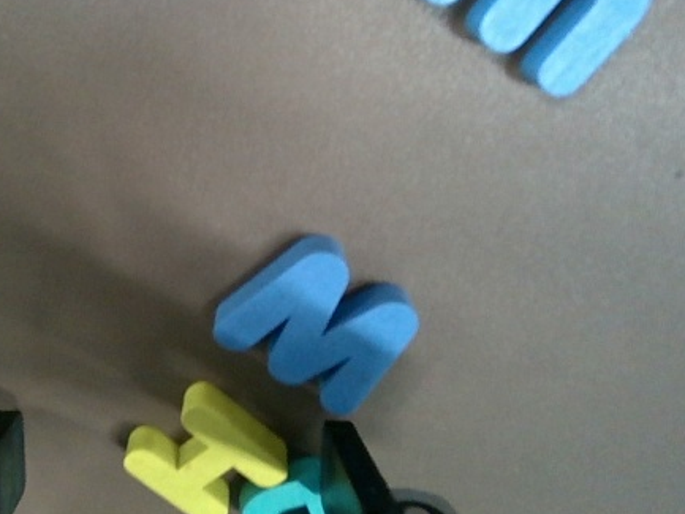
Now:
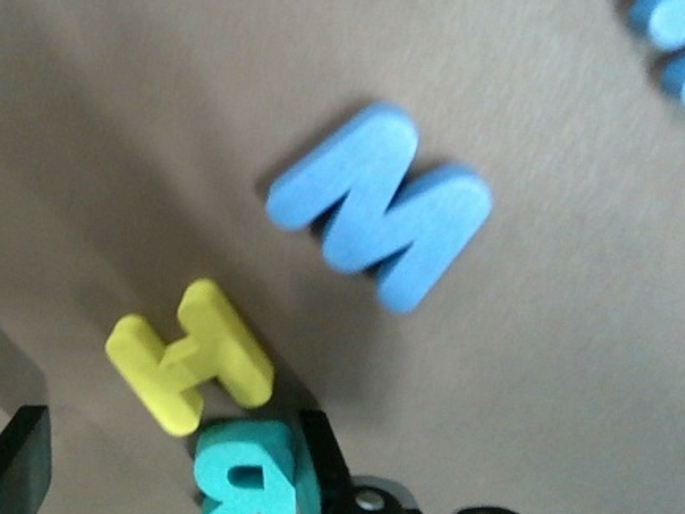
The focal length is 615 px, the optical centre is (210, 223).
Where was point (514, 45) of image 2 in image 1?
[374, 90]
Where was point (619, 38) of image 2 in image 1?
[466, 51]
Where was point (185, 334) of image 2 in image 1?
[194, 435]
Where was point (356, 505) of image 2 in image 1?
on the gripper
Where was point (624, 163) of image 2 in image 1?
[522, 154]
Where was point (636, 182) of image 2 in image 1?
[541, 166]
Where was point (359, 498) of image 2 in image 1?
on the gripper
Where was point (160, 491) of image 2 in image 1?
out of view
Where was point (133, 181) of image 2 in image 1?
[90, 319]
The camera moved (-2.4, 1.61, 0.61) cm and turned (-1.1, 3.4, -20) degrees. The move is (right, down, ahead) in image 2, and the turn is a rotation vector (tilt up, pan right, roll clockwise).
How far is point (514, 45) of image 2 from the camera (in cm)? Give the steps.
In image 1: (374, 90)
Lens distortion: small
Corrected for the turn = (374, 90) rotated by (1.1, -3.4, 20) degrees = (374, 137)
Shift in x = 374 - 514 = -140 px
Pixels from centre = 374 - 210 = 164 px
Depth = (focal length × move right - pixels from centre × move ahead) / shift = (615 × (-2.4) - 164 × 0.61) / (-140) = (-1476 - 100.04) / (-140) = -1576.04 / (-140) = 11.3 cm
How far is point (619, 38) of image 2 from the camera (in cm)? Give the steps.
In image 1: (466, 51)
Lens distortion: small
Corrected for the turn = (466, 51) rotated by (1.1, -3.4, 20) degrees = (470, 133)
Shift in x = 470 - 619 = -149 px
Pixels from centre = 470 - 210 = 260 px
Depth = (focal length × move right - pixels from centre × move ahead) / shift = (615 × (-2.4) - 260 × 0.61) / (-149) = (-1476 - 158.6) / (-149) = -1634.6 / (-149) = 11.0 cm
